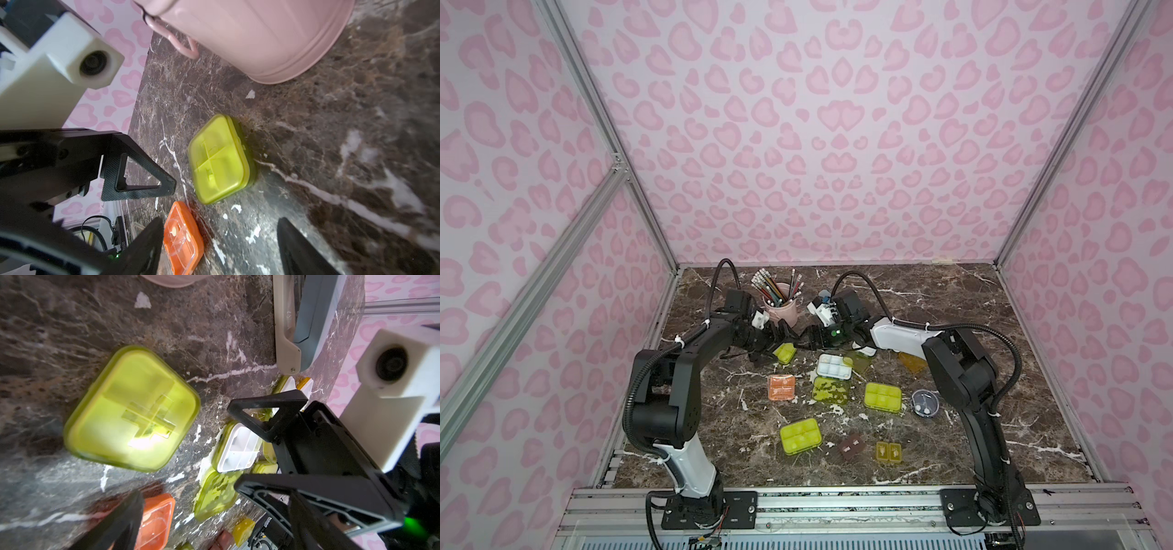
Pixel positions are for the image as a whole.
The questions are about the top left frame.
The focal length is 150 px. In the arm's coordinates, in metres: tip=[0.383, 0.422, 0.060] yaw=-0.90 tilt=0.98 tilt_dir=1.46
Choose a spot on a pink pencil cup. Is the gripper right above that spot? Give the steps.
Pink pencil cup: at (262, 35)
Where the gripper would land: (262, 210)
Gap right in the picture ≈ 0.036 m
Gap up in the picture ≈ 0.099 m
Picture right, in the arm's axes = (cos(yaw), sin(yaw)) = (cos(-0.90), sin(-0.90)) = (0.622, -0.783)
Picture up, in the arm's axes = (-sin(yaw), cos(yaw)) = (0.783, 0.622)
Move = gap right × picture right + gap up × picture up = 0.036 × (0.622, -0.783) + 0.099 × (0.783, 0.622) = (0.100, 0.033) m
Target = tip + move = (0.383, 0.422) + (0.100, 0.033) = (0.483, 0.455) m
Distance to move = √(0.100² + 0.033²) = 0.105 m
Lined up (within 0.02 m)? 0.105 ≥ 0.02, so no
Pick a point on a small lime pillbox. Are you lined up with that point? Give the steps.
Small lime pillbox: at (219, 159)
Where the gripper would land: (262, 210)
Gap right in the picture ≈ -0.031 m
Gap up in the picture ≈ 0.038 m
Picture right, in the arm's axes = (cos(yaw), sin(yaw)) = (cos(-0.90), sin(-0.90)) = (0.622, -0.783)
Picture up, in the arm's axes = (-sin(yaw), cos(yaw)) = (0.783, 0.622)
Move = gap right × picture right + gap up × picture up = -0.031 × (0.622, -0.783) + 0.038 × (0.783, 0.622) = (0.010, 0.048) m
Target = tip + move = (0.383, 0.422) + (0.010, 0.048) = (0.393, 0.470) m
Distance to move = √(0.010² + 0.048²) = 0.049 m
Lined up (within 0.02 m)? 0.049 ≥ 0.02, so no
